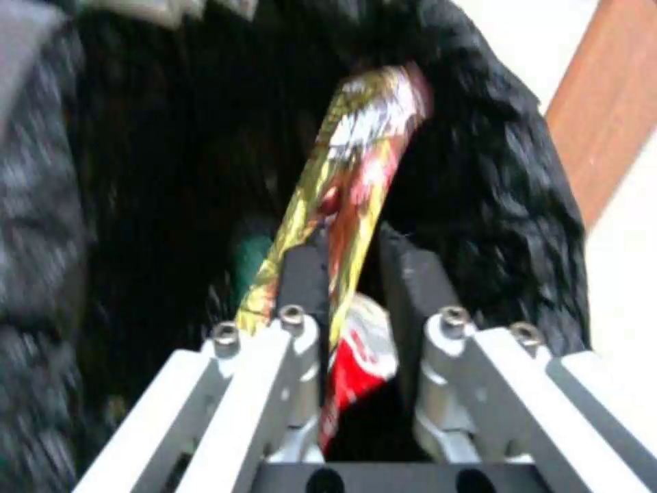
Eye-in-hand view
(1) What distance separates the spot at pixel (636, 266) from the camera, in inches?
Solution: 22.3 in
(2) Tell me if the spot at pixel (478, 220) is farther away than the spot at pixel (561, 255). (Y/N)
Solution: Y
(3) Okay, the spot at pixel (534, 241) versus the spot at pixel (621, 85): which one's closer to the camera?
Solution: The spot at pixel (534, 241)
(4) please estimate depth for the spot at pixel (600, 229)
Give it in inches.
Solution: 23.8 in
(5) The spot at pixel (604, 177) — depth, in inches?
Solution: 20.7 in
